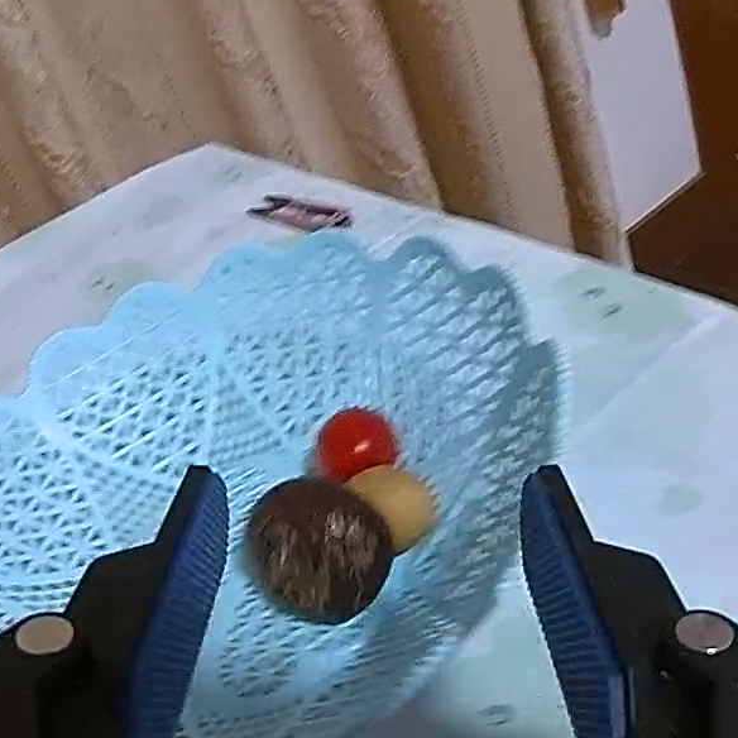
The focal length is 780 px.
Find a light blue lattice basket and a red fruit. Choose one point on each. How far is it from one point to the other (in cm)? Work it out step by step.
Light blue lattice basket: at (224, 373), depth ~ 29.2 cm
Red fruit: at (358, 436), depth ~ 23.0 cm
Difference in the image plane ~ 5.3 cm
Depth difference = 29.2 - 23.0 = 6.2 cm
Straight-line distance = sqrt(difference in the image plane**2 + depth difference**2) = sqrt(5.3**2 + 6.2**2) = 8.2 cm
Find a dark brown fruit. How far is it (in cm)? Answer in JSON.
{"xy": [322, 550], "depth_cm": 16.0}
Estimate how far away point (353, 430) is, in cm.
23.2
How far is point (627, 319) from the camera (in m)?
0.27
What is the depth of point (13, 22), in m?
0.66
